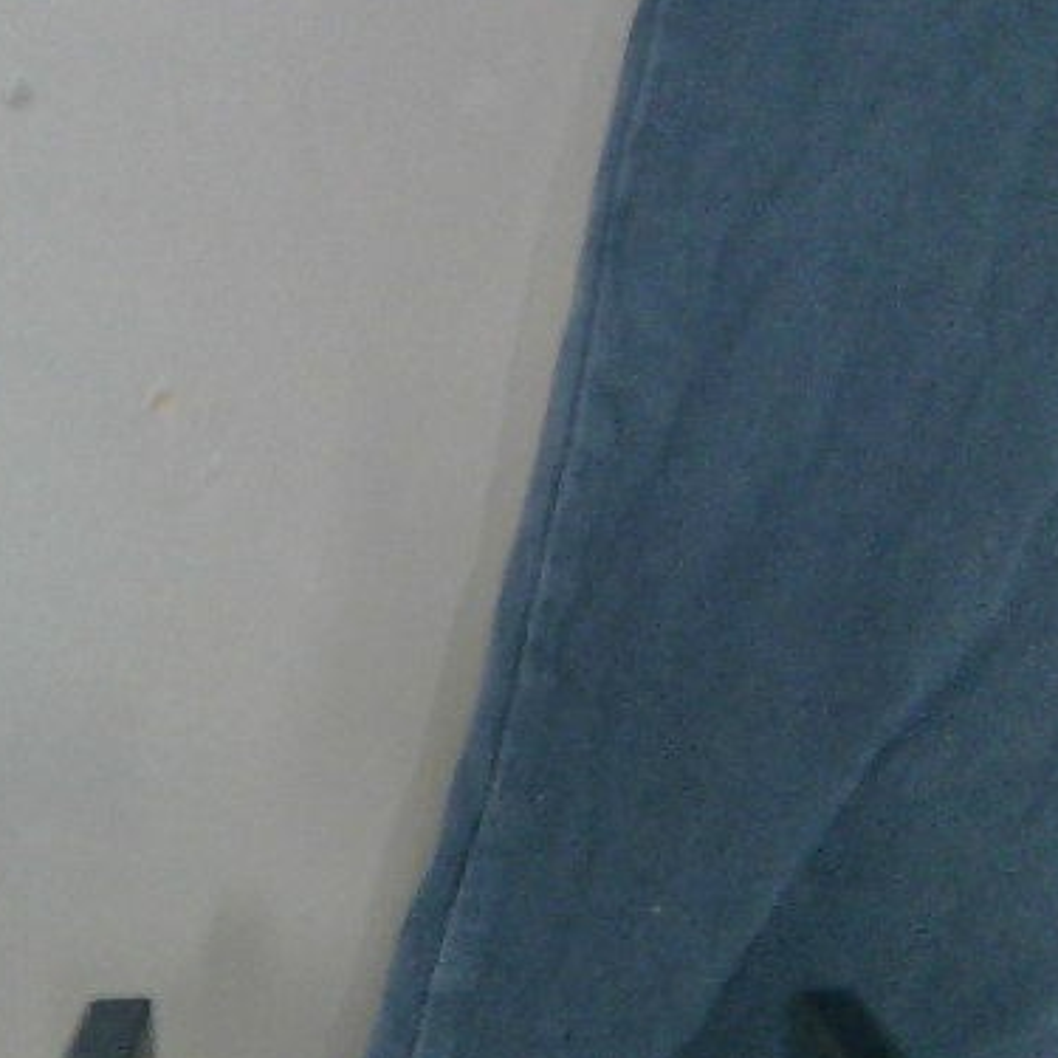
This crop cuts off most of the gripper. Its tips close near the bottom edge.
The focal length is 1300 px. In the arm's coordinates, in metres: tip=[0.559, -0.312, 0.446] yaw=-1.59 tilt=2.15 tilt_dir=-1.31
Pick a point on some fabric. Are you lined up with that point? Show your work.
Fabric: at (878, 698)
Where the gripper would land if lowered straight down: (475, 1029)
Offset right in the picture ~ 0.087 m
Offset up in the picture ~ -0.016 m (measured in the arm's xy plane; from this camera angle, the point appears above the landing spot)
Picture right, in the arm's axes = (cos(yaw), sin(yaw)) = (cos(-1.59), sin(-1.59)) = (-0.019, -1.000)
Picture up, in the arm's axes = (-sin(yaw), cos(yaw)) = (1.000, -0.019)
Move = offset right * picture right + offset up * picture up = 0.087 * (-0.019, -1.000) + (-0.016) * (1.000, -0.019) = (-0.018, -0.087) m
New position = tip + move = (0.559, -0.312) + (-0.018, -0.087) = (0.541, -0.399) m
Distance to move = sqrt((-0.018)**2 + (-0.087)**2) = 0.089 m
Lined up (within 0.02 m)? 0.089 >= 0.02, so no
